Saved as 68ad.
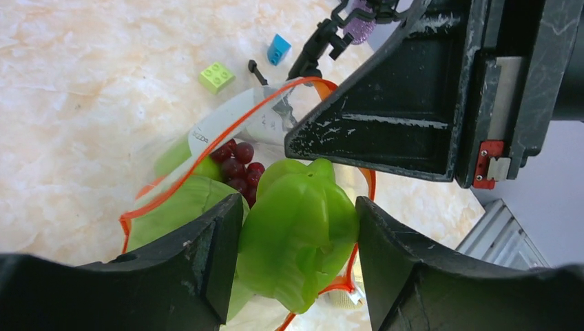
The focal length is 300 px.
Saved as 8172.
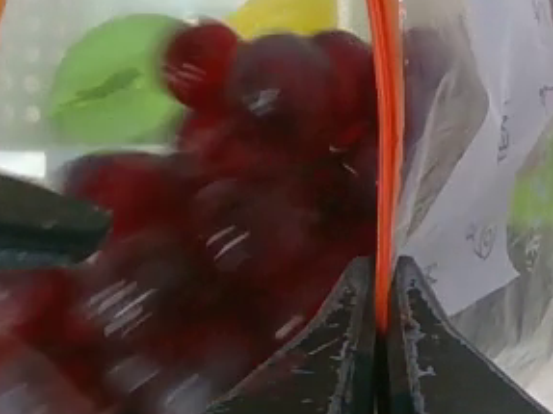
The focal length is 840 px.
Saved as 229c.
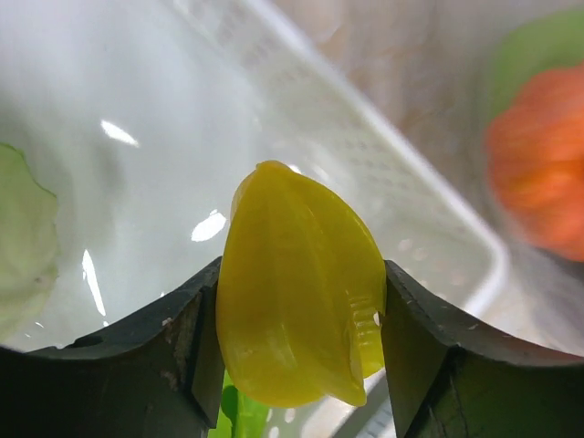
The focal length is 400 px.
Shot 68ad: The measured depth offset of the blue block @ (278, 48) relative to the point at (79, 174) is 7 inches.
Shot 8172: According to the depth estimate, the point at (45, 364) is 6 inches from the camera.
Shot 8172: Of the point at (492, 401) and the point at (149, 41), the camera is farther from the point at (149, 41).
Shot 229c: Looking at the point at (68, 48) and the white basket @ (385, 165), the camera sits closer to the point at (68, 48).
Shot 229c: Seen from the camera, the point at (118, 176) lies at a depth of 8 inches.
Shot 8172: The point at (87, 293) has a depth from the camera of 6 inches.
